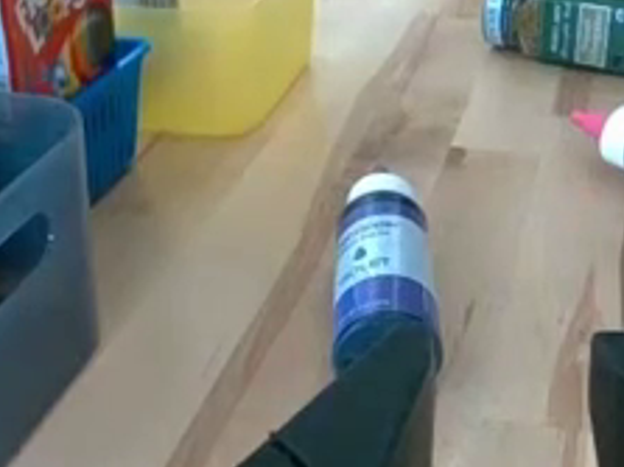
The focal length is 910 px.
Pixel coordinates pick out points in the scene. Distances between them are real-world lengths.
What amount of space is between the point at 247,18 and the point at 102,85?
7.8cm

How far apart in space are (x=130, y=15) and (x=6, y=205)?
201 mm

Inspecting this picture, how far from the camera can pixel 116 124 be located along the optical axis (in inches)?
16.98

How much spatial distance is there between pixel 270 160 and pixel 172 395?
6.46 inches

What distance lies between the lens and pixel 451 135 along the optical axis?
0.474 metres

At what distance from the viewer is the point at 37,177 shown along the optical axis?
0.919 ft

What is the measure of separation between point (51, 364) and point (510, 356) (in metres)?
0.161

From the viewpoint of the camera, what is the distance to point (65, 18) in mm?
388

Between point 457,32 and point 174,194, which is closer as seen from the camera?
point 174,194

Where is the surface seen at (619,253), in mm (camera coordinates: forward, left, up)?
(380, -134, -9)

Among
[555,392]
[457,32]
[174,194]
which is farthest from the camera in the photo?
[457,32]

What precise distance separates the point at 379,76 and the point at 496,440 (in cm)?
28.8

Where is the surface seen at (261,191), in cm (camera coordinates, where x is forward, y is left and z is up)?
(43.9, 2.2, 2.0)

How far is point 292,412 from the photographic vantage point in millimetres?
317

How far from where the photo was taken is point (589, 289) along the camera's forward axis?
362 millimetres

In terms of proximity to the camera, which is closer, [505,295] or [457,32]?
[505,295]

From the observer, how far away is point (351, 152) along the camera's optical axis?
1.527ft

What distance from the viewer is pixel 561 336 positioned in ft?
1.105

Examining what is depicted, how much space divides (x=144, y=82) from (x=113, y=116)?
0.051 m

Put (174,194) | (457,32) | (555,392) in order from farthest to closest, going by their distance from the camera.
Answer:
(457,32)
(174,194)
(555,392)

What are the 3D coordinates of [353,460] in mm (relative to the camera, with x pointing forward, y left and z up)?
(72, -4, -18)

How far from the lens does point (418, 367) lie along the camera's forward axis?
0.092 meters
